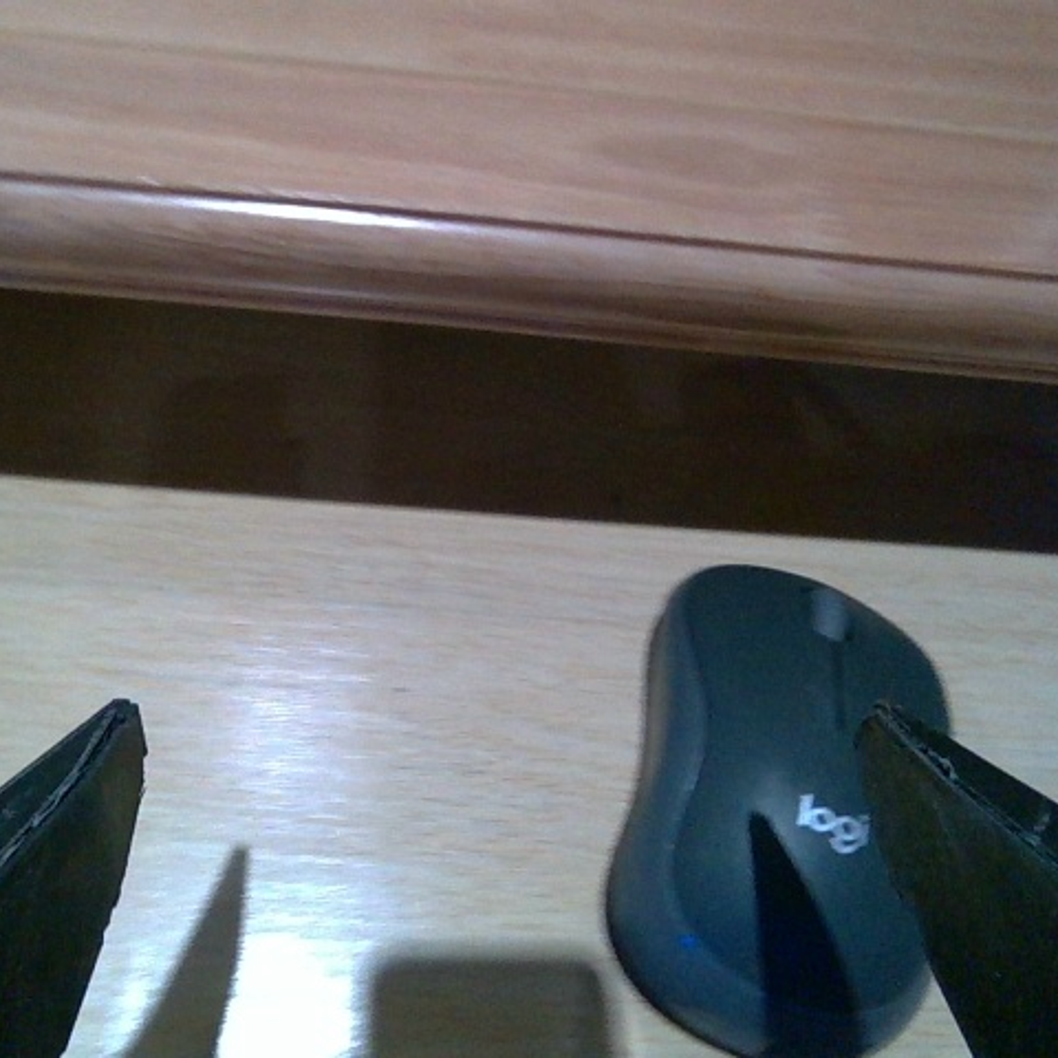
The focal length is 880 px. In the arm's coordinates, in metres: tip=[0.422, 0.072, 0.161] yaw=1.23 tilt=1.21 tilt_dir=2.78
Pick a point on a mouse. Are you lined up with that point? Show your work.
Mouse: at (761, 926)
Spot straight below the gripper: (431, 926)
Offset right in the image: about 0.051 m
Offset up in the image: about -0.005 m
Image right, in the arm's axes = (cos(yaw), sin(yaw)) = (cos(1.23), sin(1.23)) = (0.334, 0.942)
Image up, in the arm's axes = (-sin(yaw), cos(yaw)) = (-0.942, 0.334)
Move = offset right * image right + offset up * image up = 0.051 * (0.334, 0.942) + (-0.005) * (-0.942, 0.334) = (0.022, 0.046) m
Target = tip + move = (0.422, 0.072) + (0.022, 0.046) = (0.444, 0.118) m
Length of the move = sqrt(0.022^2 + 0.046^2) = 0.051 m
Lined up (within 0.02 m)? 0.051 >= 0.02, so no
